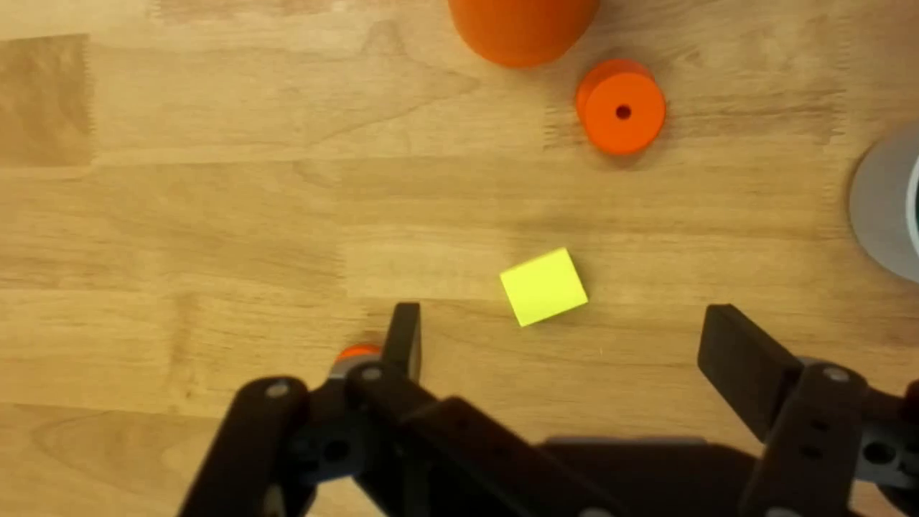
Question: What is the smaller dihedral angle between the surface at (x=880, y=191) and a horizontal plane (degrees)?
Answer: 77 deg

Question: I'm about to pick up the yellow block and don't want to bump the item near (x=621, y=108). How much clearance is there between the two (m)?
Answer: 0.048 m

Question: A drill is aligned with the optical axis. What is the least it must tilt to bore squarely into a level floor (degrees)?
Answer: 12 deg

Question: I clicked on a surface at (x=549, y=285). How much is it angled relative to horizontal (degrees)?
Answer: 1 deg

